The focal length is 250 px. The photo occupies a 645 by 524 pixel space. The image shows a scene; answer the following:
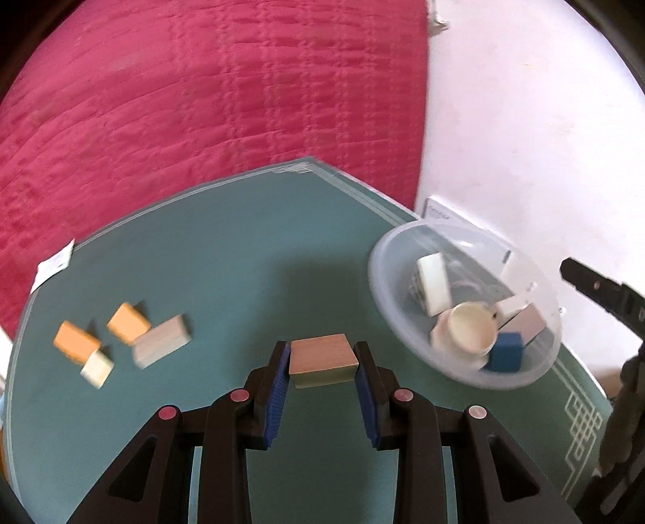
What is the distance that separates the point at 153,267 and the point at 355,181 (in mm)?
391

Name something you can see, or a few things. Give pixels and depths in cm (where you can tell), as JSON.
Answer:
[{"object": "clear bowl", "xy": [462, 306]}, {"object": "wooden block", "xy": [323, 358], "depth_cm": 10.9}, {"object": "green bench", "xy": [226, 257], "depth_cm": 29.9}]

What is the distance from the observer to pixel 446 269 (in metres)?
0.275

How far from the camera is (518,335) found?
0.177 metres

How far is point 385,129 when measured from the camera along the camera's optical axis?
67.4cm

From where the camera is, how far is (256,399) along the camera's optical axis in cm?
7.5

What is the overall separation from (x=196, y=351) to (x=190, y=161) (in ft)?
1.571

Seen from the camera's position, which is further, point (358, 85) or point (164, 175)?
point (358, 85)

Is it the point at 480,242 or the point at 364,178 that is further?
the point at 364,178

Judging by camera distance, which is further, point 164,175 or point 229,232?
point 164,175

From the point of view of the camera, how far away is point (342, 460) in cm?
14.2

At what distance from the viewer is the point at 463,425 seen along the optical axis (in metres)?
0.063

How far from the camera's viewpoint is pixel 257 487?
0.410 ft

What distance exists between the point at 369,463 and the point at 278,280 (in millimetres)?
200

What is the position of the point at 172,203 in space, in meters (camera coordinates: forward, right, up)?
(0.430, -0.316, 0.167)

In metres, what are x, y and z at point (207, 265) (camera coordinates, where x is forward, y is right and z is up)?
(0.290, -0.147, 0.024)

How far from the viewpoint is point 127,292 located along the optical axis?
0.840 feet

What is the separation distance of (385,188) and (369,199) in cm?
49.0
